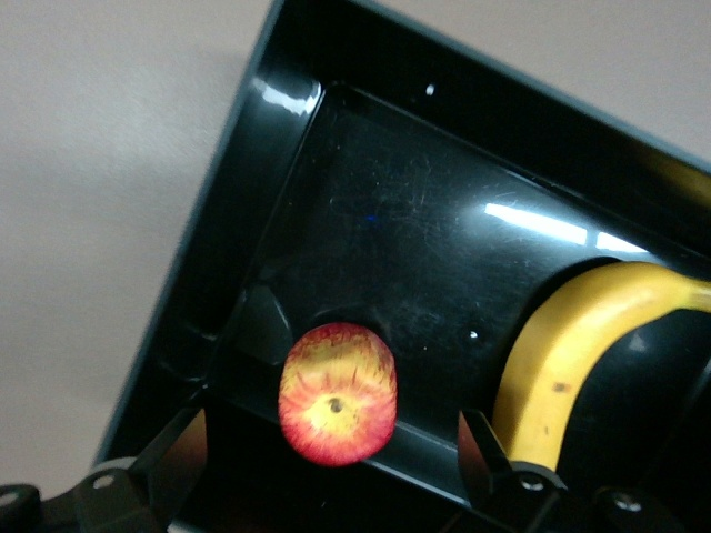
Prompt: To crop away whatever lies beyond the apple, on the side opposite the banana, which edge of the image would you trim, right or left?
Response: left

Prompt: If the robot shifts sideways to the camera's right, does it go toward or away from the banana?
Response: toward

